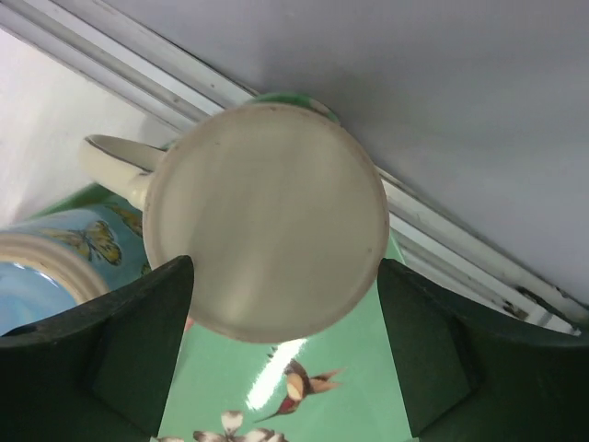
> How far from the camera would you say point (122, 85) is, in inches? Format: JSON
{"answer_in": 9.4}
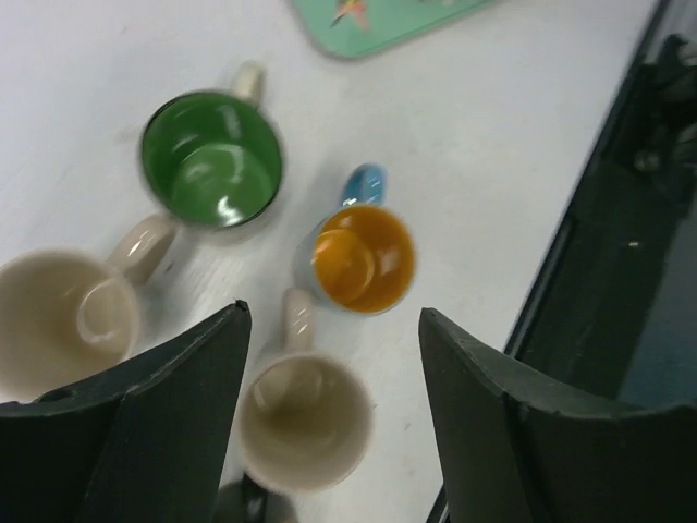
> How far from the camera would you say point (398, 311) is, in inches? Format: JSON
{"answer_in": 17.4}
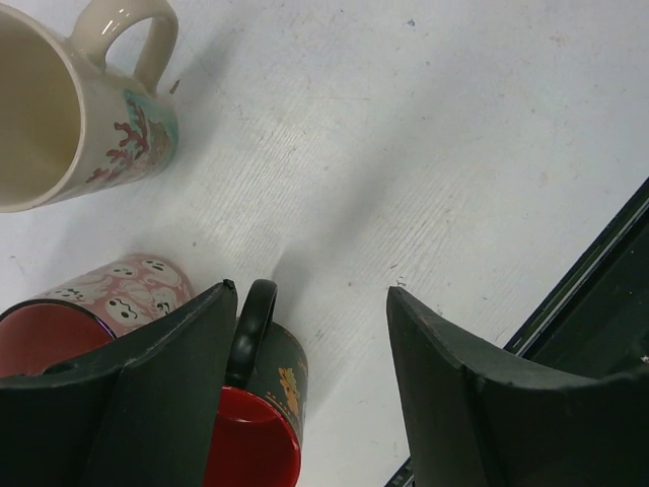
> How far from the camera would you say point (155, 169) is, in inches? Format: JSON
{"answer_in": 11.7}
